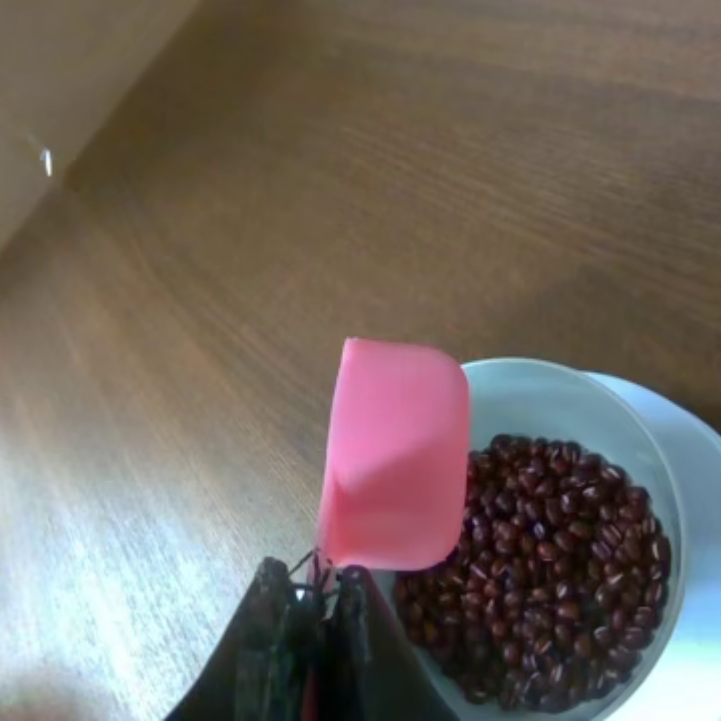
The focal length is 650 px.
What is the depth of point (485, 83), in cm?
43.5
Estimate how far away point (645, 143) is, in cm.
33.5
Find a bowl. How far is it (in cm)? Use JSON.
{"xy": [535, 399], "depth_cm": 22.7}
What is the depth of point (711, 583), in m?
0.20
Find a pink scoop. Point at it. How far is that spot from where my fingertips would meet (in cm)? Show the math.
Where the fingertips would meet: at (325, 598), depth ≈ 9.5 cm
Pink scoop: at (393, 501), depth ≈ 9.5 cm
Forward = object depth − fingertip depth = 9.5 − 9.5 = 0.0 cm
Right of the fingertips ≈ 1.0 cm
Down from the fingertips ≈ -1.4 cm
Straight-line distance = √(forward² + right² + down²) = √(0.0² + 1.0² + (-1.4)²) = 1.7 cm
